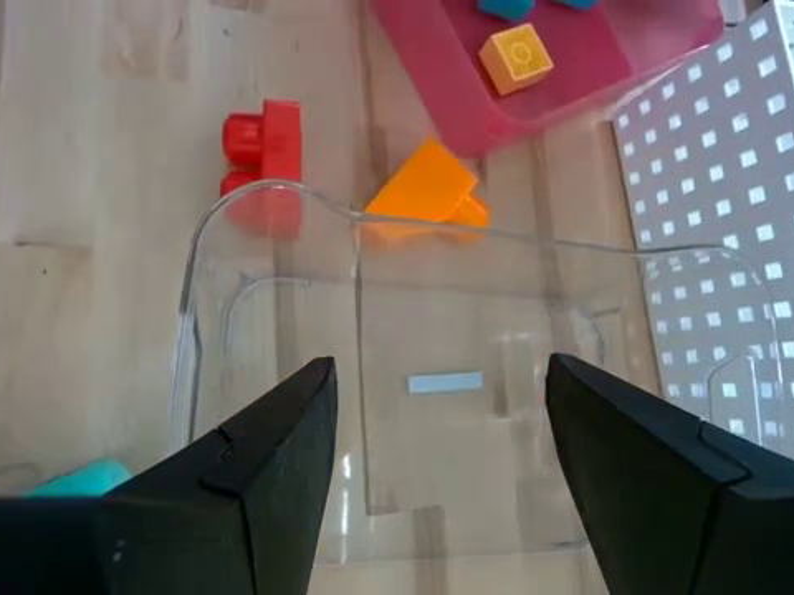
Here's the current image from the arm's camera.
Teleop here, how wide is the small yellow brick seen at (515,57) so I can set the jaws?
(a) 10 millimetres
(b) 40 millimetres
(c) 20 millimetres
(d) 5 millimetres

b

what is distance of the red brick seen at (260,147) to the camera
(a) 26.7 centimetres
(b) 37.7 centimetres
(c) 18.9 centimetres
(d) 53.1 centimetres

a

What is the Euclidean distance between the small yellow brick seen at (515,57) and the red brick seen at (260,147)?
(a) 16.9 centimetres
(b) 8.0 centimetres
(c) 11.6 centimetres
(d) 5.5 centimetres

a

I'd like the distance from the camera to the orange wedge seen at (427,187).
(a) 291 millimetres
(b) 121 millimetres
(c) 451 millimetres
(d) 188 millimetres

a

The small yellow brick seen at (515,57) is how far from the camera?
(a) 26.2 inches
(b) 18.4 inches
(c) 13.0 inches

c

